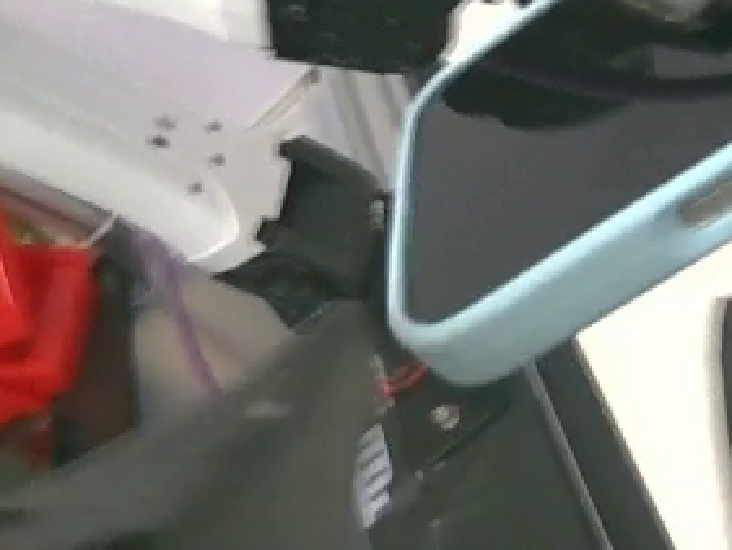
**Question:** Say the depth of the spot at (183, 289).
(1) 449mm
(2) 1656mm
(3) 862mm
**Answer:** 3

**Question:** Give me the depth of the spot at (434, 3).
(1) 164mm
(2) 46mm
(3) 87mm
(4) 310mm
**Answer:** 4

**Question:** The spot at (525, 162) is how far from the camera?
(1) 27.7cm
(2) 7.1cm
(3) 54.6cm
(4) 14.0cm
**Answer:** 4

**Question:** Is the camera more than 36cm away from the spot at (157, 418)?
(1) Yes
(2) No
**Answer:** 1

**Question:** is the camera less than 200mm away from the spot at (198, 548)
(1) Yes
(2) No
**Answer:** 1

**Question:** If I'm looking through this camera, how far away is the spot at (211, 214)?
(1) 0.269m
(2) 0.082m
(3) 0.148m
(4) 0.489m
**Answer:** 4

